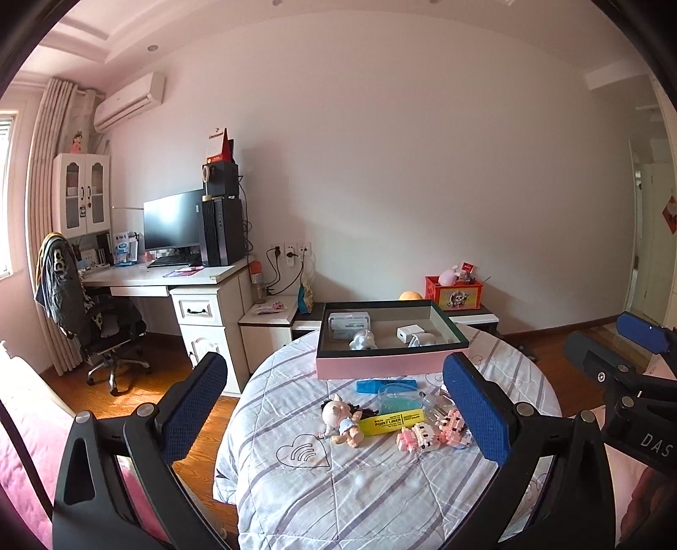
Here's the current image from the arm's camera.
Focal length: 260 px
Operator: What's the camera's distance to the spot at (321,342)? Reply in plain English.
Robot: That's 0.48 m.
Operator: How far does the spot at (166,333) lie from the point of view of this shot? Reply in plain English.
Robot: Somewhere near 1.90 m.
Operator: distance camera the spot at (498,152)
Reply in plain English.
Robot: About 1.39 m.
